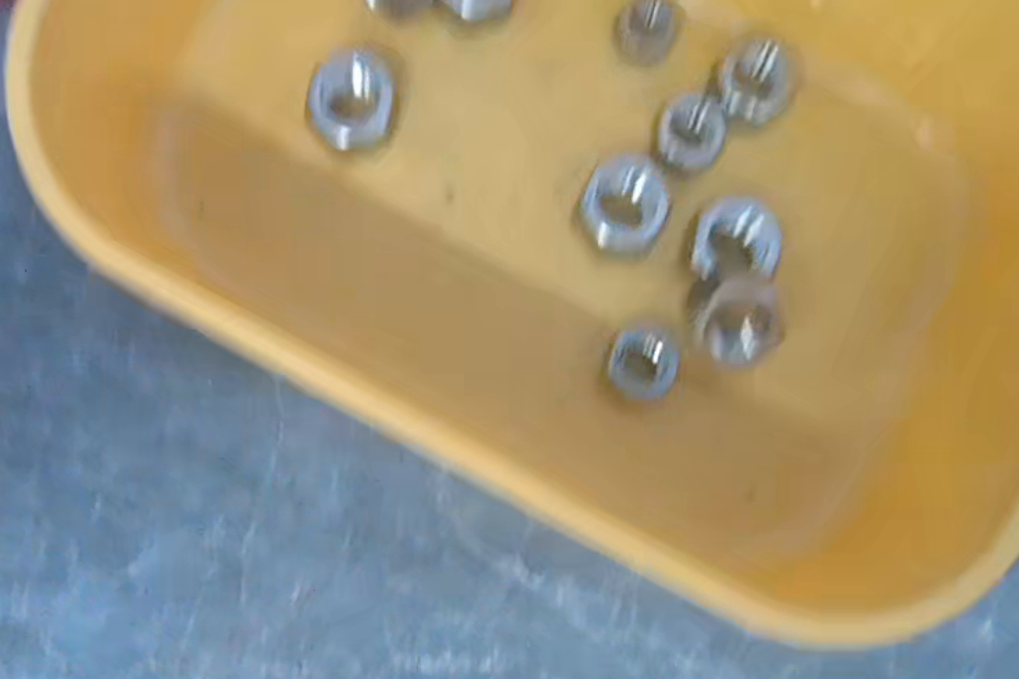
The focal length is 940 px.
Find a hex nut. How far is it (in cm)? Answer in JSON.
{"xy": [629, 198], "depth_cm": 26.9}
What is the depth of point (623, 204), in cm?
26.9
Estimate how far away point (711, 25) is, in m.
0.278
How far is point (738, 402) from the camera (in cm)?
26.4
